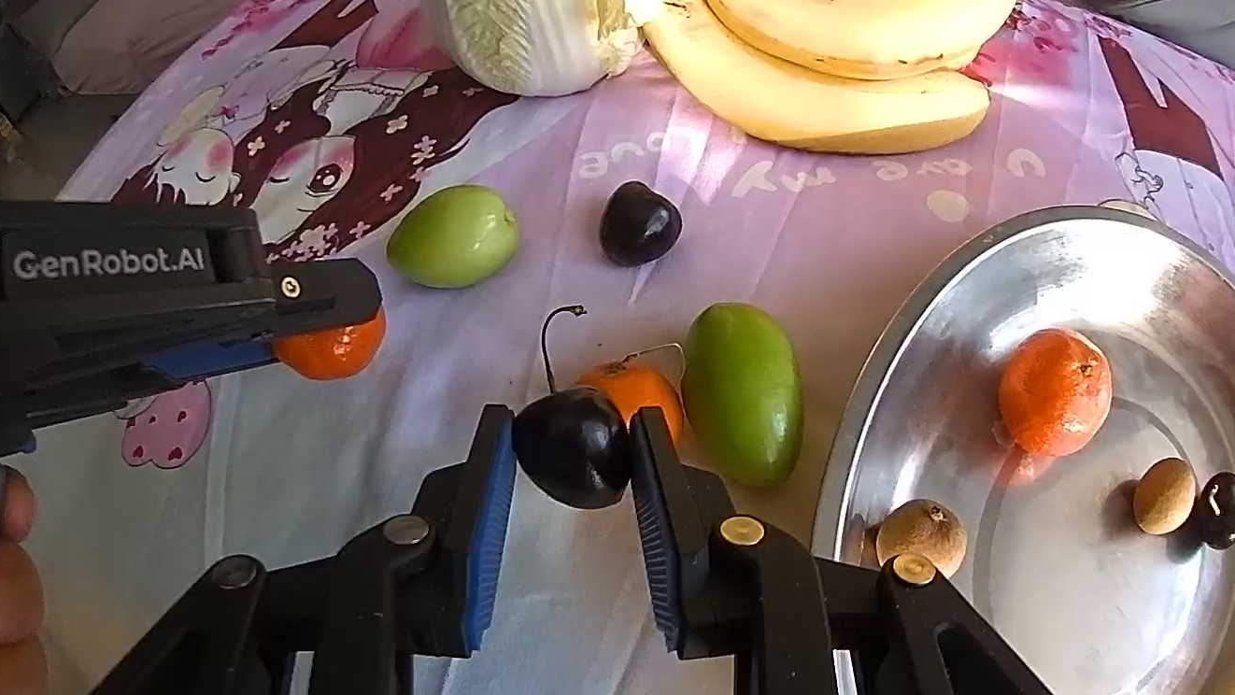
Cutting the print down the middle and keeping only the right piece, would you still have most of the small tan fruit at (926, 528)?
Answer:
yes
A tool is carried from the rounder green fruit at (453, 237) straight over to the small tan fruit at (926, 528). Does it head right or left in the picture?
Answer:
right
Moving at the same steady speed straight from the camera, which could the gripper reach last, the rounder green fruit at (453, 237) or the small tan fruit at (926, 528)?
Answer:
the rounder green fruit
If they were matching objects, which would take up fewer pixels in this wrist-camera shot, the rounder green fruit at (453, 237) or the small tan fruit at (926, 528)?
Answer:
the rounder green fruit
